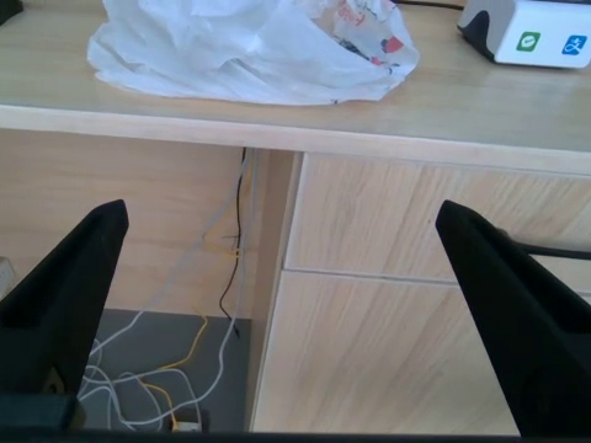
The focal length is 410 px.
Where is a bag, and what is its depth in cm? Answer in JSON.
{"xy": [230, 55], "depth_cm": 25.4}
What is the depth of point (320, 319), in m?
0.449
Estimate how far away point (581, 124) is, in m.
0.332
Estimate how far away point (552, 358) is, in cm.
8.0
